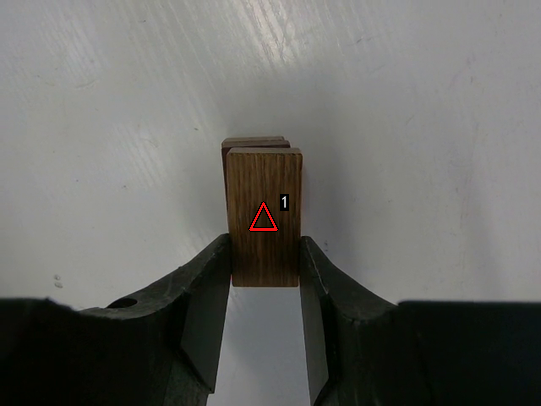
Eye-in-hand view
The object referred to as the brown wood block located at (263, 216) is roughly 0.069 m long.
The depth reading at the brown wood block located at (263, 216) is 0.133 m.
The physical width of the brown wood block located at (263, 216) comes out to 0.030 m.
